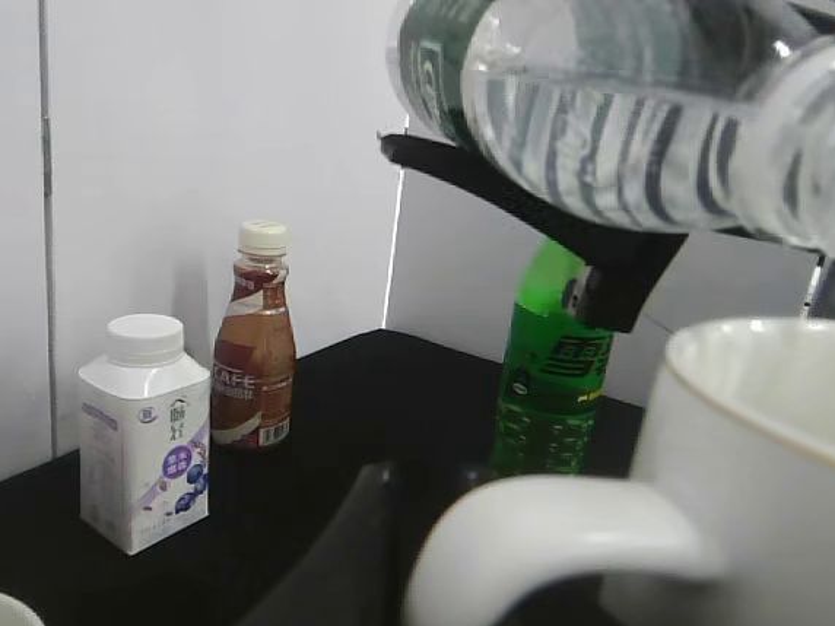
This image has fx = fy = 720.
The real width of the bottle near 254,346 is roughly 5.1 cm.
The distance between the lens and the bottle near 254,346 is 50.5 cm.
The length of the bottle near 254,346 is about 16.2 cm.
